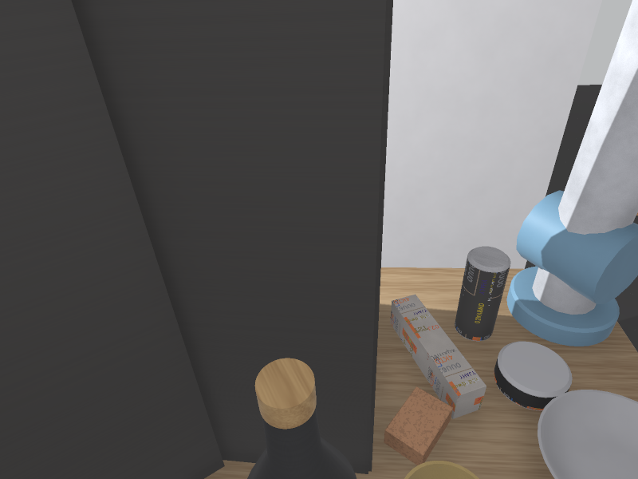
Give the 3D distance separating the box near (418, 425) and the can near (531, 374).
I'd say 158mm.
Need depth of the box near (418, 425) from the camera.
Depth: 488mm.
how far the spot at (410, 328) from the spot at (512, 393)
Looks like 142mm.
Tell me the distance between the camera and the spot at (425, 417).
Depth: 496mm.
